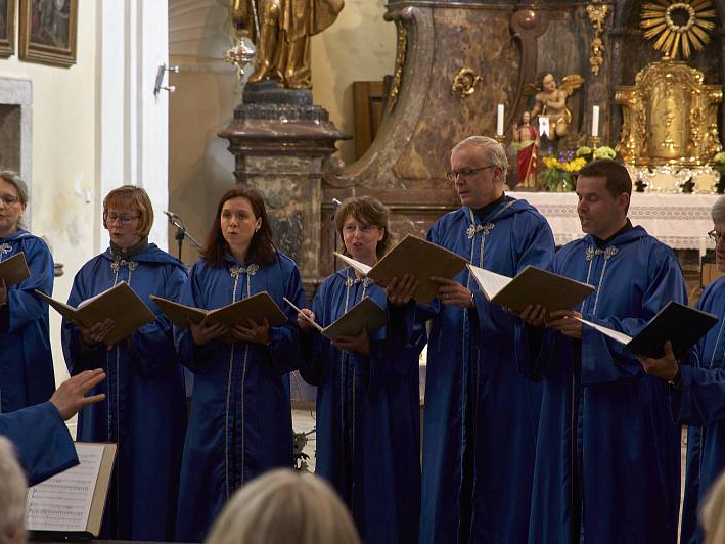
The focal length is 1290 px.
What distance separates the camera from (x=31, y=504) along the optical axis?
417 cm

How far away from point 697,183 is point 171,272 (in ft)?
27.6

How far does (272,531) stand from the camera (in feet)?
6.08

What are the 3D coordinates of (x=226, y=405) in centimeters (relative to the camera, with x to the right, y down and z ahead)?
(-55, 54, 519)

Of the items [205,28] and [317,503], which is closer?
[317,503]

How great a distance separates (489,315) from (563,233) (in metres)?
7.41

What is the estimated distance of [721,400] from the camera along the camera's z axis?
4.41 metres

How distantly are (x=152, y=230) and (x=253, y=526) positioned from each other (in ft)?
31.9

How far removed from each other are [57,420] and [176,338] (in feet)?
4.73

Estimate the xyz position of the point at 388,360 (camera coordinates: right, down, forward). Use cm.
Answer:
(10, 36, 519)

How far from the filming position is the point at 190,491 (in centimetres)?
518

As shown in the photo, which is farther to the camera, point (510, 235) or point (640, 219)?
point (640, 219)

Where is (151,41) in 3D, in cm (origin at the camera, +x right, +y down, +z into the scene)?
(-185, -202, 1126)

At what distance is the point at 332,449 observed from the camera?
5.29 metres

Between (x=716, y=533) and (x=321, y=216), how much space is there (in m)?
11.1

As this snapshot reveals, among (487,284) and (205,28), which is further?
(205,28)

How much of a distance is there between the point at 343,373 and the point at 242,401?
1.40 feet

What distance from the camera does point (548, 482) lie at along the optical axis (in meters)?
4.93

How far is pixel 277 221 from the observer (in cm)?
1269

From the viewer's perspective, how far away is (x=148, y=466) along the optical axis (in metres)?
5.36

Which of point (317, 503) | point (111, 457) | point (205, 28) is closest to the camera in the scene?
point (317, 503)

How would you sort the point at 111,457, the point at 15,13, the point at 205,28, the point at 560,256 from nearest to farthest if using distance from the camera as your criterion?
1. the point at 111,457
2. the point at 560,256
3. the point at 15,13
4. the point at 205,28

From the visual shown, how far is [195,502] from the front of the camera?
518 cm
